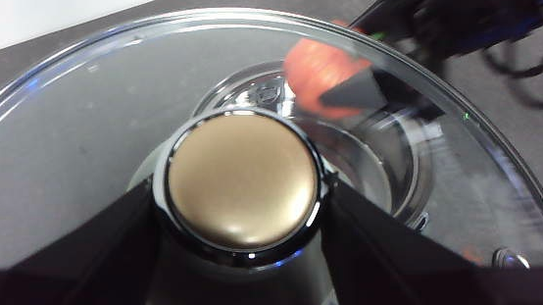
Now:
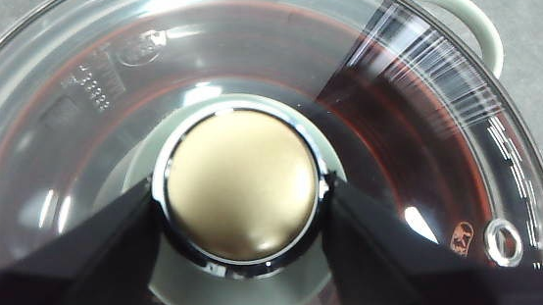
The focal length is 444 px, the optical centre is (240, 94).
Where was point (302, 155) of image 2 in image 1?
moved
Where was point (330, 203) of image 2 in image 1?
on the gripper
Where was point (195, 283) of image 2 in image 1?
moved
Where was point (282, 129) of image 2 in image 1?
moved
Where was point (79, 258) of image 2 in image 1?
on the gripper
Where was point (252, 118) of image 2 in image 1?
moved
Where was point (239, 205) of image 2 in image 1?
moved
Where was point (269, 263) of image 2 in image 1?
moved
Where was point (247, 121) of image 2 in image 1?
moved
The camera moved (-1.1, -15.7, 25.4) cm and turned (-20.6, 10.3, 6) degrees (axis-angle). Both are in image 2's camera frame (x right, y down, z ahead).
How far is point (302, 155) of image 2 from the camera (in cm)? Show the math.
Match in image 1: it moved, so can't triangulate
Depth by eye ≈ 10.7 cm
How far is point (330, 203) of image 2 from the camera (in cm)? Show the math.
Match in image 1: it moves with the camera, so can't triangulate
Depth by eye ≈ 10.0 cm
